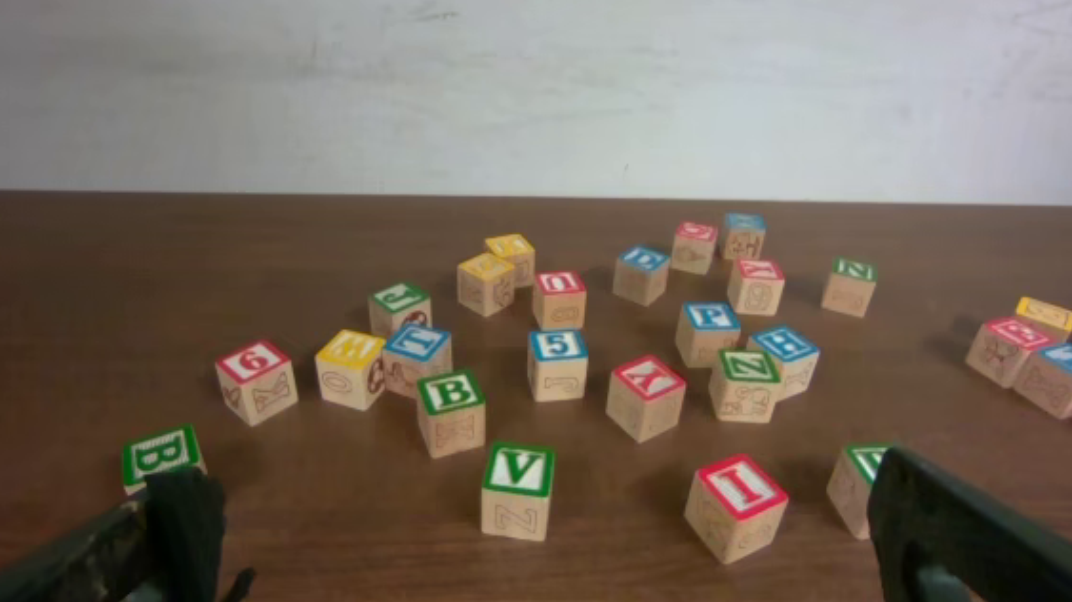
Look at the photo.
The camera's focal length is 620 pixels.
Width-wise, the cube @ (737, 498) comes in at 4.5 centimetres.
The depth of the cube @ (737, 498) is 27.0 centimetres.
